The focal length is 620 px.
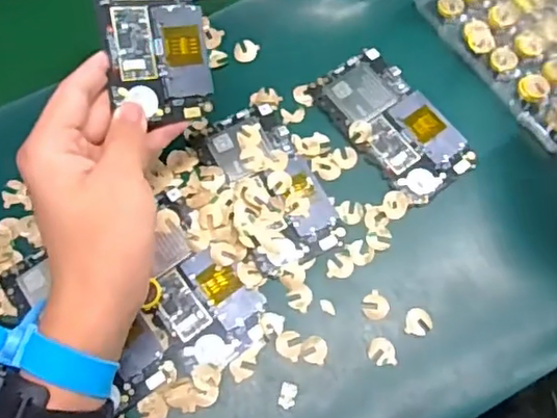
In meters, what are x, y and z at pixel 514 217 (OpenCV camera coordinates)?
(0.172, 0.006, 0.451)

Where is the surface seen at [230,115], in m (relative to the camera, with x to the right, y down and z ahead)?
(-0.036, -0.070, 0.468)

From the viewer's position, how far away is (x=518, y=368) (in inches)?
16.23

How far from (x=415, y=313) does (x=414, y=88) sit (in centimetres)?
17.3

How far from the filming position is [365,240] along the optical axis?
439 mm

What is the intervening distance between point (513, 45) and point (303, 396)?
31.3cm

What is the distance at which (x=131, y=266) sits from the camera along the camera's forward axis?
33.5cm

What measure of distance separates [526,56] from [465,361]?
9.39 inches

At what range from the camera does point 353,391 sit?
1.323ft

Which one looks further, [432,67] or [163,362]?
[432,67]

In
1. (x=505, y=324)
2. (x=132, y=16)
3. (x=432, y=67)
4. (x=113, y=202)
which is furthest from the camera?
(x=432, y=67)

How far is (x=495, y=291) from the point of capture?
0.431m

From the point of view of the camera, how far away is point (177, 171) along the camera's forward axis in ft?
1.494

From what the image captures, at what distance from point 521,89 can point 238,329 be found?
277 mm

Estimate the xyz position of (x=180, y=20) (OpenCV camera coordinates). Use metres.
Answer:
(-0.063, -0.120, 0.394)

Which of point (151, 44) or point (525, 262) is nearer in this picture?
point (151, 44)

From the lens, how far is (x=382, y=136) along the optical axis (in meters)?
0.463

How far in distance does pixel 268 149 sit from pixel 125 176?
146mm

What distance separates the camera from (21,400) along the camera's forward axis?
0.321m

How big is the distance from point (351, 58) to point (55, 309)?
290 mm

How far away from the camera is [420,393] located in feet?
1.319

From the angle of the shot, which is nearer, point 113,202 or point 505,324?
point 113,202

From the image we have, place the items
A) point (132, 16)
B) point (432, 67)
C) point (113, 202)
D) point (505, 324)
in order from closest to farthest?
1. point (113, 202)
2. point (132, 16)
3. point (505, 324)
4. point (432, 67)
